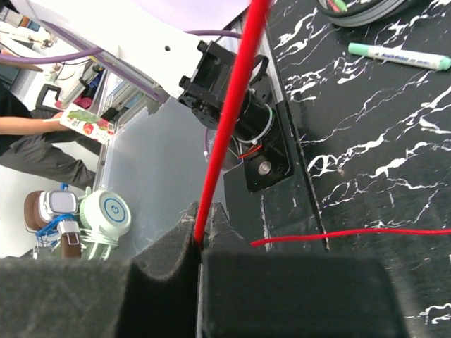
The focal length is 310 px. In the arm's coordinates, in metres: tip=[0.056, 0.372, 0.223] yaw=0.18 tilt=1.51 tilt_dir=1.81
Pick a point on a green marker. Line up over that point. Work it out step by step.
Green marker: pixel (433, 61)
Spot straight below the gripper: (366, 286)
Gap right in the image ≈ 0.129 m
Gap up in the image ≈ 0.195 m
Image right, in the arm's axes = (cos(yaw), sin(yaw)) = (cos(0.18), sin(0.18)) = (0.984, 0.179)
Image up, in the arm's axes = (-sin(yaw), cos(yaw)) = (-0.179, 0.984)
Move = gap right * image right + gap up * image up = 0.129 * (0.984, 0.179) + 0.195 * (-0.179, 0.984) = (0.092, 0.215) m
Target = tip + move = (0.056, 0.372) + (0.092, 0.215) = (0.148, 0.587) m
Length of the move = sqrt(0.092^2 + 0.215^2) = 0.234 m
Already lined up (within 0.02 m)? 0.234 >= 0.02, so no
